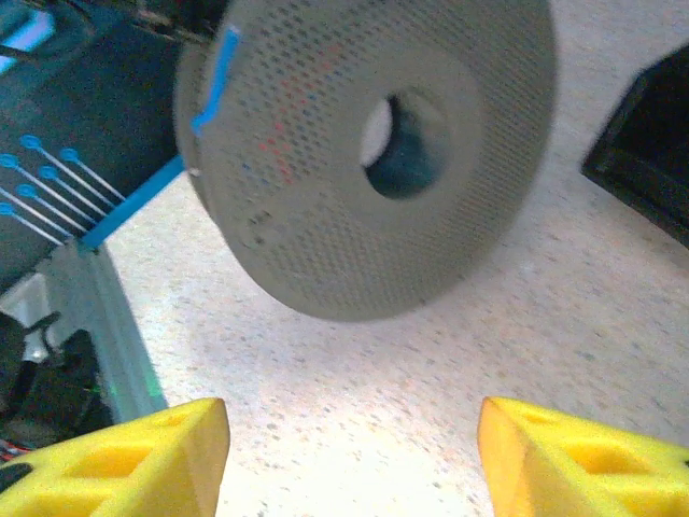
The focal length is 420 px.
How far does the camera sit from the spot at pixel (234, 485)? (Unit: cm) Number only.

30.1

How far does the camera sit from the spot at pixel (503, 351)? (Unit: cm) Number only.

27.6

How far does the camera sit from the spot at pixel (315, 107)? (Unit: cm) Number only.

17.3

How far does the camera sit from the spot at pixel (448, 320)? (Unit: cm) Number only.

30.4

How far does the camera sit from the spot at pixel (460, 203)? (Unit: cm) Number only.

23.3

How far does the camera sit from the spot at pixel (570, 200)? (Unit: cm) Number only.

31.6

